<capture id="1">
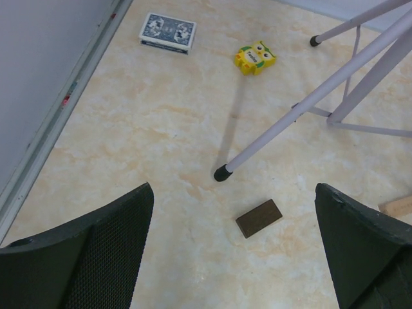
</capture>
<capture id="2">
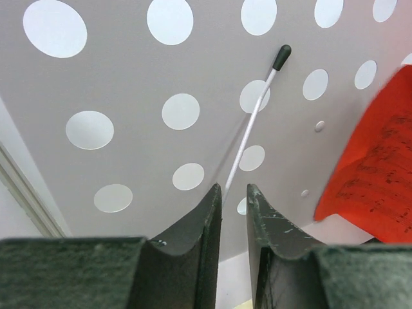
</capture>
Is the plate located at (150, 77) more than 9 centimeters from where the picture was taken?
Yes.

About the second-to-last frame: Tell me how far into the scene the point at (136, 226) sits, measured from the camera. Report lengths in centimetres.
12.5 centimeters.

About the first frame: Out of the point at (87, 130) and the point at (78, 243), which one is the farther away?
The point at (87, 130).

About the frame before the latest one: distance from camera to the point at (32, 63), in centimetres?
42.5 centimeters.

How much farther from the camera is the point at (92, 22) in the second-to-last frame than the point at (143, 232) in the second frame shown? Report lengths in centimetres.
36.3 centimeters.

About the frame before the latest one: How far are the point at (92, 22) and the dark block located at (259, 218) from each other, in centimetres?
46.8 centimeters.

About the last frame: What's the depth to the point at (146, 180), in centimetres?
15.7 centimeters.

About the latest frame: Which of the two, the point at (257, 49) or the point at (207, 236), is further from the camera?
The point at (257, 49).

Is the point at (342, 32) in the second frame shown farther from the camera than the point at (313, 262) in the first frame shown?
No.

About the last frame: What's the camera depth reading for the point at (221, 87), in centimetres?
14.2 centimeters.

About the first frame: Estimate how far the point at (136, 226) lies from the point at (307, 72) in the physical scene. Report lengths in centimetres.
48.3 centimeters.

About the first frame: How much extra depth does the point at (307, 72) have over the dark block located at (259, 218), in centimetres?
12.9 centimeters.

